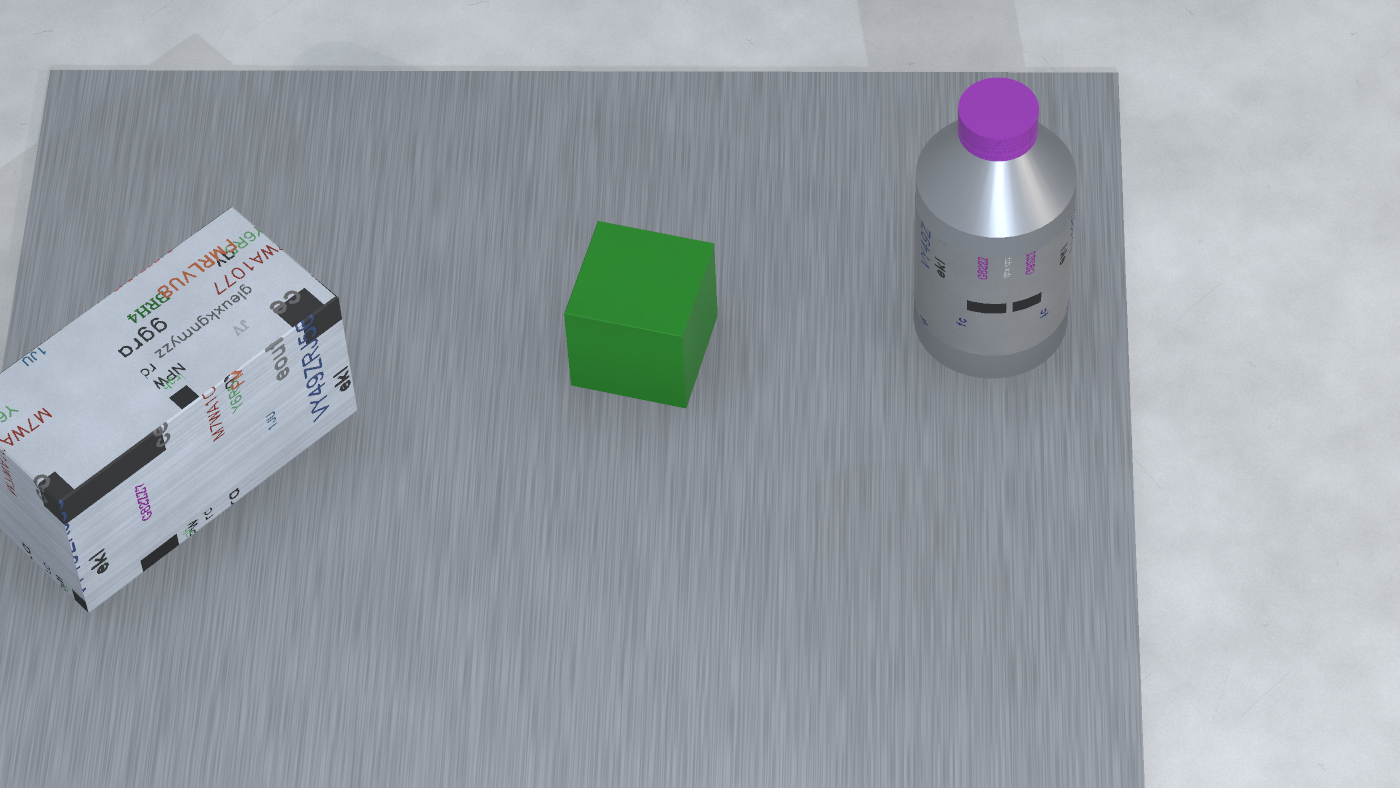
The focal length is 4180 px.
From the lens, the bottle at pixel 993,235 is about 5.1ft away.
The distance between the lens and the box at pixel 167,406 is 5.1ft.
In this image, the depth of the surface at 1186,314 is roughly 5.4ft.
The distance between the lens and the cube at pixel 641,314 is 5.2ft.
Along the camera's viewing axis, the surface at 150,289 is 5.2ft out.
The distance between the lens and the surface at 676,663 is 5.1ft.
